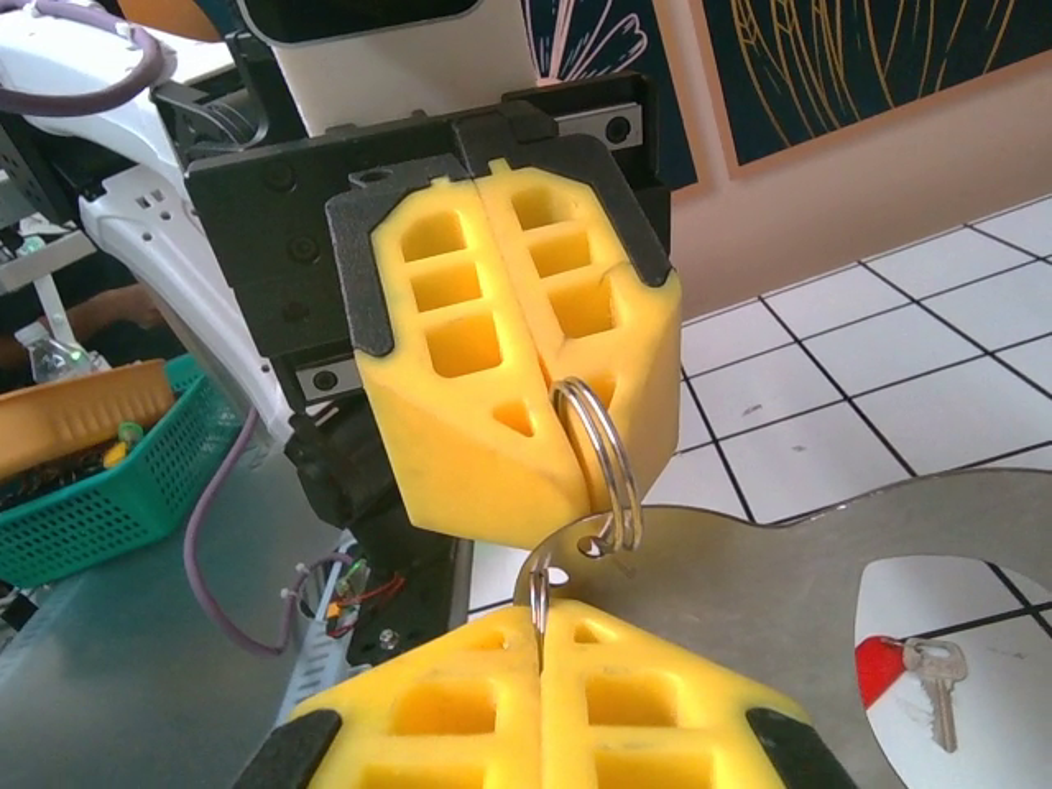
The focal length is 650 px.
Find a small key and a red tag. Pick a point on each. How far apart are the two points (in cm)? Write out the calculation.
Small key: at (937, 661), depth ≈ 30.1 cm
Red tag: at (878, 656), depth ≈ 31.2 cm
Offset in the image plane ≈ 2.2 cm
Depth offset = 31.2 - 30.1 = 1.1 cm
Distance = sqrt(offset in the image plane^2 + depth offset^2) = sqrt(2.2^2 + 1.1^2) = 2.5 cm
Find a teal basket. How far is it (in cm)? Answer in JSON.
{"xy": [125, 508], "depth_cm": 65.3}
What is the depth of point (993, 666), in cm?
29.0
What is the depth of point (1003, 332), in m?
0.472
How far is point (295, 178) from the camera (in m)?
0.125
